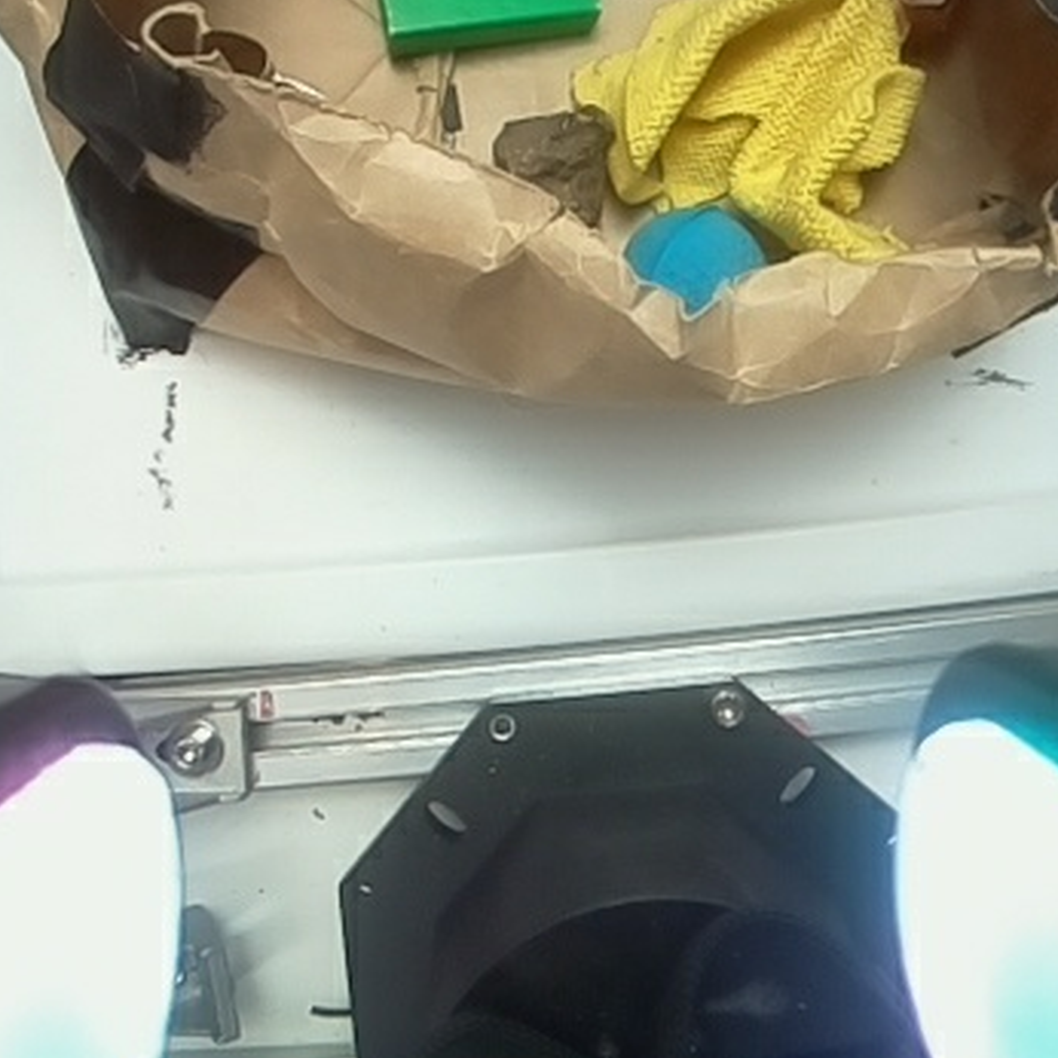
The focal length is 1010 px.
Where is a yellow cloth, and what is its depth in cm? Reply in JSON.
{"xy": [769, 93], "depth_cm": 26.9}
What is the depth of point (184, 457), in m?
0.286
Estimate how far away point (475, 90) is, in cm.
29.3
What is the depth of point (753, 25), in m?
0.259
